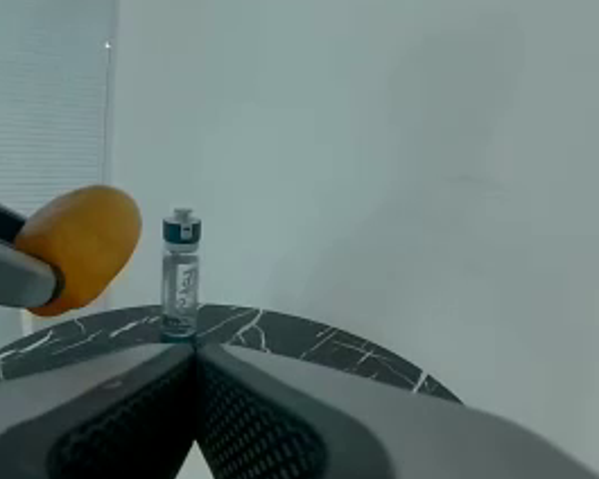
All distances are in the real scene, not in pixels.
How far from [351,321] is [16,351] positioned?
0.697 metres

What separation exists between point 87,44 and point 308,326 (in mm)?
1245

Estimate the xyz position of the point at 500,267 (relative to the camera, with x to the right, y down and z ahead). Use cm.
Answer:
(36.4, 5.8, 61.6)

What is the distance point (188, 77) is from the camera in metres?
1.104

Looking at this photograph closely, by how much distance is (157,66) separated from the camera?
1194 millimetres

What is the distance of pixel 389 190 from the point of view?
73.7cm

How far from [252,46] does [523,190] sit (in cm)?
79.3

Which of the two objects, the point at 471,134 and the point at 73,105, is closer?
the point at 471,134

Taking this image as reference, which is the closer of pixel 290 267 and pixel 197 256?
pixel 197 256

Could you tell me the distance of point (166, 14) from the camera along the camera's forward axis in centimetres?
115.6

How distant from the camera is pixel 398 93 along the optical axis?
0.686 m

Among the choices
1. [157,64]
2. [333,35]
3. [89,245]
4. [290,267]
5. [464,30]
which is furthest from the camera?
[157,64]

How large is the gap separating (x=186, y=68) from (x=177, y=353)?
1265 mm

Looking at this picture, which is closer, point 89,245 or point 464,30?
point 89,245

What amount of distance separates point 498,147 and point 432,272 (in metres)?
0.262

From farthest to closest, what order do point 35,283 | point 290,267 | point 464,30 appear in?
point 290,267 → point 464,30 → point 35,283

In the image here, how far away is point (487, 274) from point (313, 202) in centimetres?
41.7

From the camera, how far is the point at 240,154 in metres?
0.984

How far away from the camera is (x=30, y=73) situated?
85.7 centimetres

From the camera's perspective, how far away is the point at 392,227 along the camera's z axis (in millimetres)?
742

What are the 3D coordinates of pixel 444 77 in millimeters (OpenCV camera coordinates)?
(295, -300, 624)

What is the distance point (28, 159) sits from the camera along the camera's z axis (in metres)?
0.939

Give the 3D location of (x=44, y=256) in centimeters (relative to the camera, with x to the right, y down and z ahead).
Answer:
(-13.1, 1.4, 14.7)
